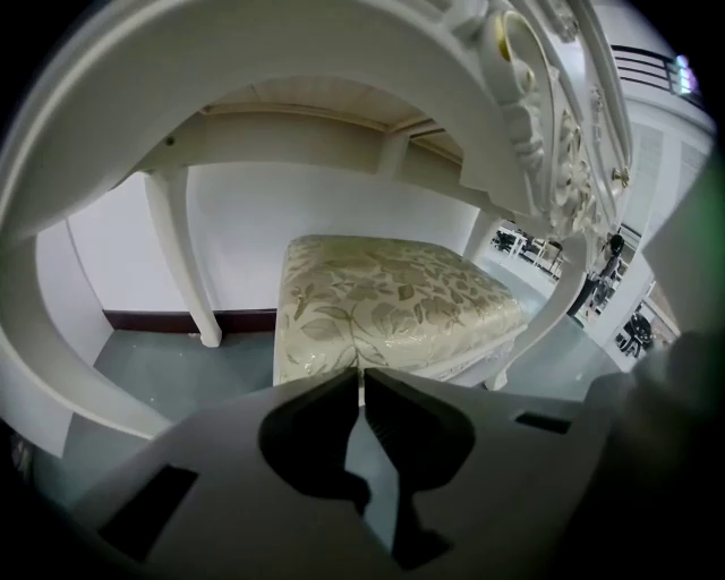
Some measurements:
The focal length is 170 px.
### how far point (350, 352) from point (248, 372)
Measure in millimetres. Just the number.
429

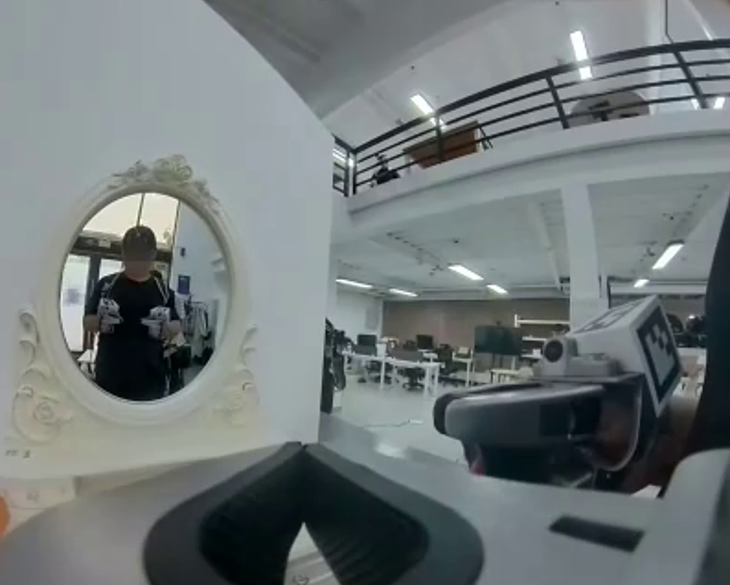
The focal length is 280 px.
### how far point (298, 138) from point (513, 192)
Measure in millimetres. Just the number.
2450

